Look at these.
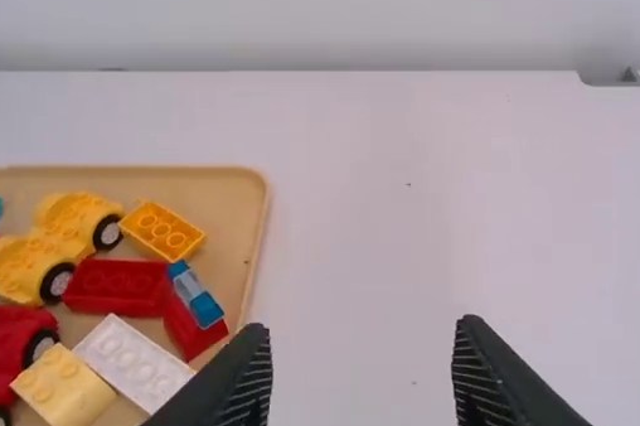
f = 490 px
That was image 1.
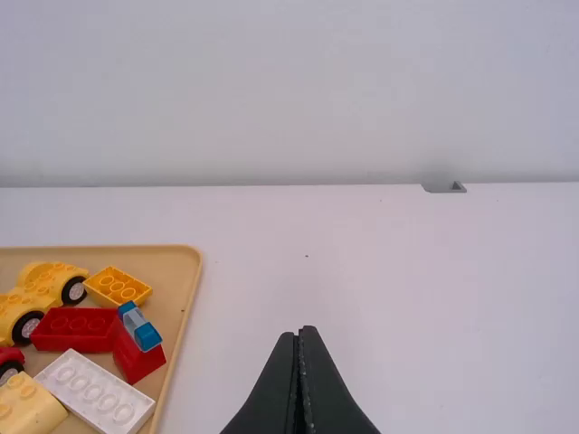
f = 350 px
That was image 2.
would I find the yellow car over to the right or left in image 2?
Left
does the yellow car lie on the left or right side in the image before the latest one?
Left
